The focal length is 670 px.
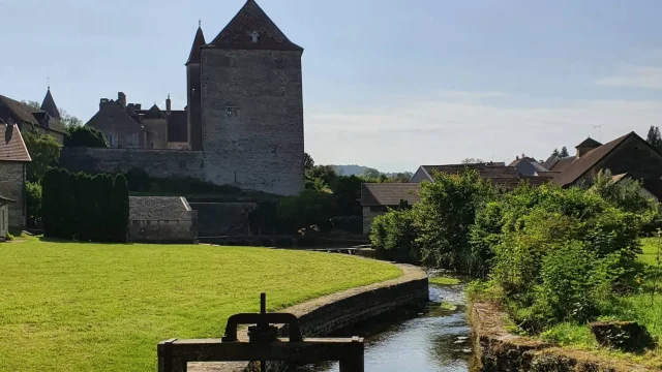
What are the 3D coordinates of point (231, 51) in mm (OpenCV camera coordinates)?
(-8330, -11265, 56312)

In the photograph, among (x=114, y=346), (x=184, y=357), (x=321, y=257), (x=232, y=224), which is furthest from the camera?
(x=232, y=224)

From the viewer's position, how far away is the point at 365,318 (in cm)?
1617

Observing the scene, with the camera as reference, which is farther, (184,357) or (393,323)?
(393,323)

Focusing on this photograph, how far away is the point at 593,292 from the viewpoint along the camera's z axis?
10.5 meters

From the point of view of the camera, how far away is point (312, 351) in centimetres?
636

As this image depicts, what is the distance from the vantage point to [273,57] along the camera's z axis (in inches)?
2247

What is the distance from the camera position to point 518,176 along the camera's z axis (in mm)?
52594

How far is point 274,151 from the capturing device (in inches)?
2279

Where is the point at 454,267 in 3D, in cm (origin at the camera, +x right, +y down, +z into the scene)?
(498, 327, 2720)

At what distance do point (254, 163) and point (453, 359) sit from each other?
46856 millimetres

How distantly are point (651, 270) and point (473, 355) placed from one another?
4742mm

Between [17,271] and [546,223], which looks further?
[17,271]

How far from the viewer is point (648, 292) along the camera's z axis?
12.0 meters

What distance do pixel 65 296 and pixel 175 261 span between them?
8259 mm

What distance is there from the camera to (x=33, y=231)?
123ft

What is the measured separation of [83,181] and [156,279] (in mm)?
21982

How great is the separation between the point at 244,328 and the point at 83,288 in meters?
5.43

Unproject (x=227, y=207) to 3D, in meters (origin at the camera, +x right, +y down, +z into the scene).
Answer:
(-8.12, 1.66, 52.72)

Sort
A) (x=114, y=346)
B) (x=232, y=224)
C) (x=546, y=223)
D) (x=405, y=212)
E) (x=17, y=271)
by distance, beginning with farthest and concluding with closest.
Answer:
(x=232, y=224)
(x=405, y=212)
(x=17, y=271)
(x=546, y=223)
(x=114, y=346)

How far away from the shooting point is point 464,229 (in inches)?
1054

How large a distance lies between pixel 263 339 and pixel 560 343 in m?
4.78

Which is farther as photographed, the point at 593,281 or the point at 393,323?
the point at 393,323
